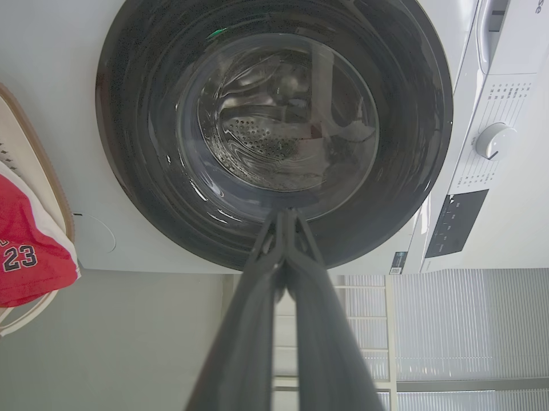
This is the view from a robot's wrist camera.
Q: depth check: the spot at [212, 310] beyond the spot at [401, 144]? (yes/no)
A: Yes.
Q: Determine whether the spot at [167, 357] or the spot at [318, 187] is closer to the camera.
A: The spot at [318, 187].
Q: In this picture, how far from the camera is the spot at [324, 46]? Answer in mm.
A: 365mm.
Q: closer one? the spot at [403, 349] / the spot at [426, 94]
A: The spot at [426, 94].
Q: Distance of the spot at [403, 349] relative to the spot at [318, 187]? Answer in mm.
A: 1964mm.
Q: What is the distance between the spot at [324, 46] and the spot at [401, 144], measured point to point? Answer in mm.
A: 172mm.
